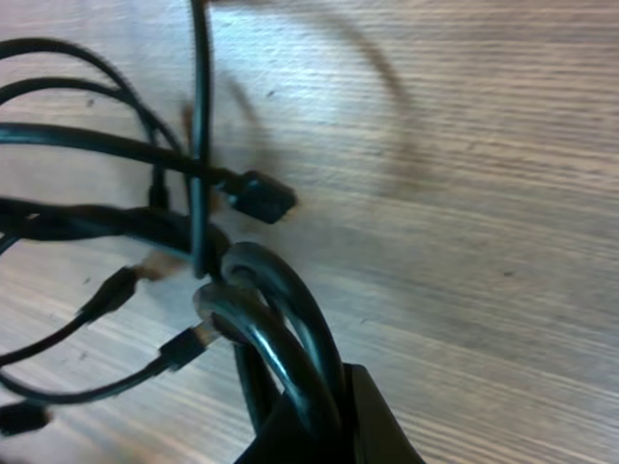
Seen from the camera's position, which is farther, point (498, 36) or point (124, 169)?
point (124, 169)

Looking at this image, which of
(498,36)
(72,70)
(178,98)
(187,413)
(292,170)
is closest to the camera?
(498,36)

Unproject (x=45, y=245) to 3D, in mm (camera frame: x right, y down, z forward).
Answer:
(-195, 10, 320)

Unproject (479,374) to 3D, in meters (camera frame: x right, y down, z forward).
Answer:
(0.080, 0.067, 0.192)

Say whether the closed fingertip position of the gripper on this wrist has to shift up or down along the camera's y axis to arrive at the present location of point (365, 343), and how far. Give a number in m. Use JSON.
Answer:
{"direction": "down", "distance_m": 0.023}

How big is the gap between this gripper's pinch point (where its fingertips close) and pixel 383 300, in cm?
11.5

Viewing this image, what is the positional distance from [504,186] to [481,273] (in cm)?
4.0

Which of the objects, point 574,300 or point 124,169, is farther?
point 124,169

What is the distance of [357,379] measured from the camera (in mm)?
81

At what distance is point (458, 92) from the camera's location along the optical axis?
16.7cm

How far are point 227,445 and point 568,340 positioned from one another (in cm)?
22.3

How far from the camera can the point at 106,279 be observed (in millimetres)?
298

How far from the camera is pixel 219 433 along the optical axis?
28.5 centimetres

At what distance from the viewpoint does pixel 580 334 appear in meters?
0.168

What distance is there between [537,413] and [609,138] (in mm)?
124

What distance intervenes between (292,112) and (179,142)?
0.242 ft

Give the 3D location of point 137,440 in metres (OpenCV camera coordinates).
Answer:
(-0.133, 0.162, 0.331)

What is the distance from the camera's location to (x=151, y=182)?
0.832 feet

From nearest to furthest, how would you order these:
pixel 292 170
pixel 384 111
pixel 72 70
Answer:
pixel 384 111 → pixel 292 170 → pixel 72 70

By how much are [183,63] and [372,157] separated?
0.378ft

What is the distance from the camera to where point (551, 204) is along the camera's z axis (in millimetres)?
161

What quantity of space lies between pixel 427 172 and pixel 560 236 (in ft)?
0.197

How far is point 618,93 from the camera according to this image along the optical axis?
143 mm

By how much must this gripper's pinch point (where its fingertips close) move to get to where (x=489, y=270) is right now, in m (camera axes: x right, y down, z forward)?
(0.073, -0.018, 0.084)

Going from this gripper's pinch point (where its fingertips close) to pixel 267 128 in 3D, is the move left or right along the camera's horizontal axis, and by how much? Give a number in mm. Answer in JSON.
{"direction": "left", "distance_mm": 26}

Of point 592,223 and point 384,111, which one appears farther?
point 384,111

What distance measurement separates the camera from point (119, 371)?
1.045ft
